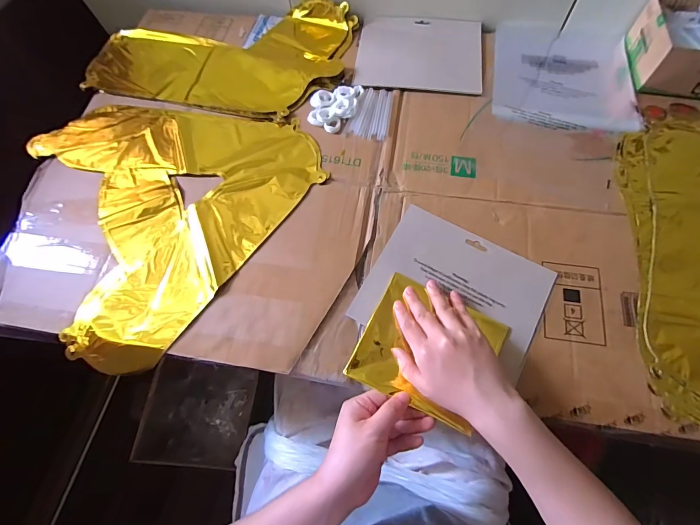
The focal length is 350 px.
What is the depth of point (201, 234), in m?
0.462
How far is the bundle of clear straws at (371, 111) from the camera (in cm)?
50.7
